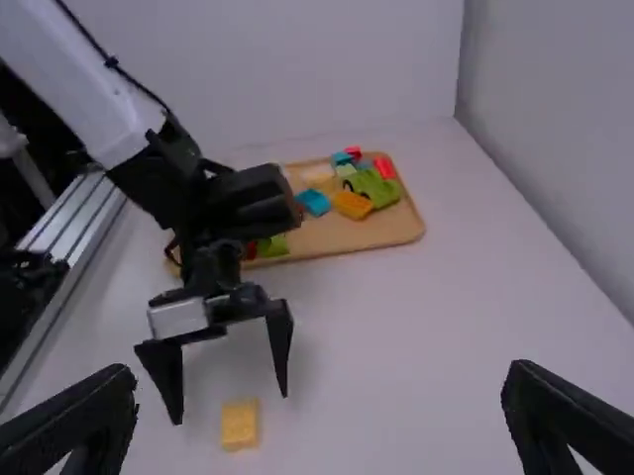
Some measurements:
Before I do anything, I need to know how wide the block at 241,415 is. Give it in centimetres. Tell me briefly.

About 3.4 centimetres, judging by the image.

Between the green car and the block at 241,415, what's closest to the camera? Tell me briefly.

The block, I think.

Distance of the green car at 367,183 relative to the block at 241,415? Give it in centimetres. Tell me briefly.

It's about 40.4 centimetres.

